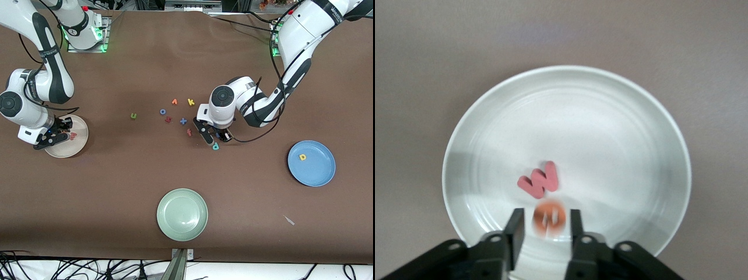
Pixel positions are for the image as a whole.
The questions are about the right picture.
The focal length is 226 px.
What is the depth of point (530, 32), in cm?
17.1
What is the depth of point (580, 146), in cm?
19.2
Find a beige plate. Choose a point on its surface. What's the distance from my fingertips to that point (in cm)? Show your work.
Where the fingertips would meet: pixel (548, 223), depth ≈ 16.4 cm
Beige plate: pixel (607, 133), depth ≈ 18.8 cm
Ahead = object depth - fingertip depth = 18.8 - 16.4 = 2.4 cm
Right of the fingertips ≈ 4.8 cm
Down from the fingertips ≈ -6.6 cm
Straight-line distance = √(ahead² + right² + down²) = √(2.4² + 4.8² + (-6.6)²) = 8.5 cm
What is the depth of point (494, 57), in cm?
17.6
